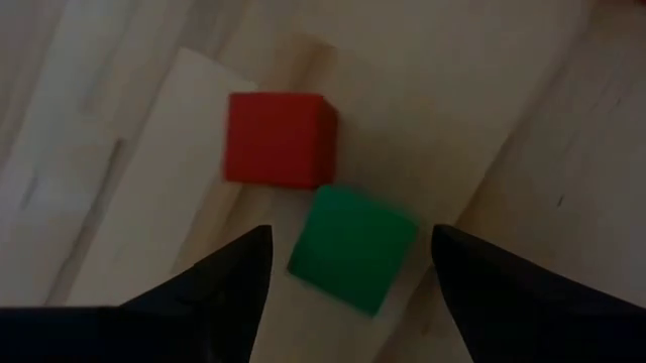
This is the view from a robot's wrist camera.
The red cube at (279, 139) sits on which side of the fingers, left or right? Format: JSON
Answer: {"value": "left"}
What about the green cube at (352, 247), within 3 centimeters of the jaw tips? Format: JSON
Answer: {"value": true}
